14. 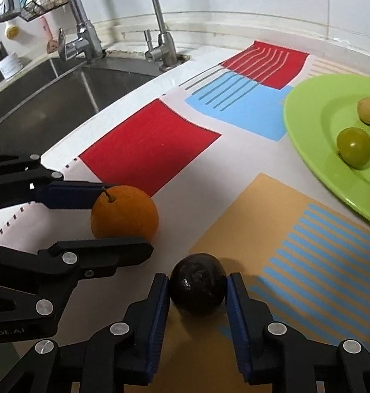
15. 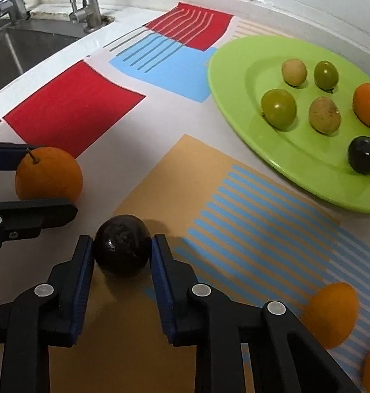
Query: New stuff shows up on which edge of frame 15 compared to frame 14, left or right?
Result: right
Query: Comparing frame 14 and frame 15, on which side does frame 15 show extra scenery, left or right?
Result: right
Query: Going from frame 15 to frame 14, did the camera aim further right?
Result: no
